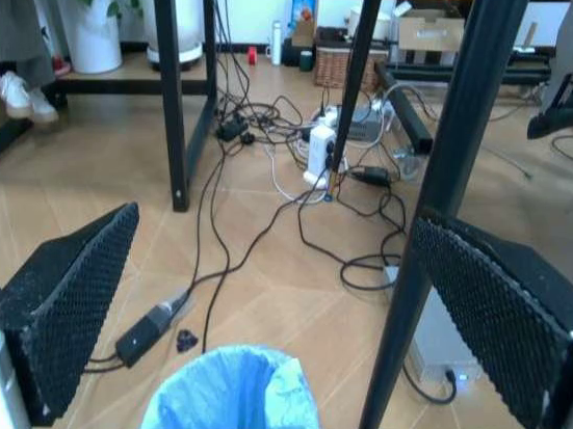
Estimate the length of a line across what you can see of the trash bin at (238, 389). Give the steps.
Physical span ≈ 20.1 cm
Endpoints: (158, 389), (309, 389)
Span in the image = 309 − 158 = 151 px
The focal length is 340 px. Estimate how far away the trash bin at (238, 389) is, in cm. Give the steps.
Distance = focal length × physical span / span in the image = 340 × 20.1 / 151 = 45.3 cm
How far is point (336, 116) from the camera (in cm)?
165.9
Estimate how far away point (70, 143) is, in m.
1.572
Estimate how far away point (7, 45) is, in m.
1.356
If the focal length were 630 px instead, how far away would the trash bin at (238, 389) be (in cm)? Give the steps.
Distance = focal length × physical span / span in the image = 630 × 20.1 / 151 = 83.9 cm
